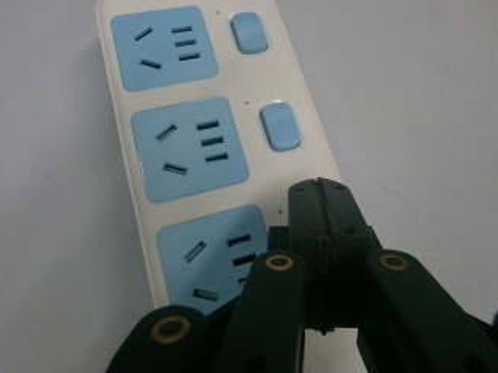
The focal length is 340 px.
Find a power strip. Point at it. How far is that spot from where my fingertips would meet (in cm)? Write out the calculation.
Where the fingertips would meet: at (313, 209), depth ≈ 11.4 cm
Power strip: at (189, 146), depth ≈ 11.9 cm
Forward = object depth − fingertip depth = 11.9 − 11.4 = 0.5 cm
Right of the fingertips ≈ -4.3 cm
Down from the fingertips ≈ -2.2 cm
Total distance = √(forward² + right² + down²) = √(0.5² + (-4.3)² + (-2.2)²) = 4.9 cm
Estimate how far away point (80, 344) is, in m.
0.122
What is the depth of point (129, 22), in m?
0.129
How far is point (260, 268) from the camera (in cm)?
6.9
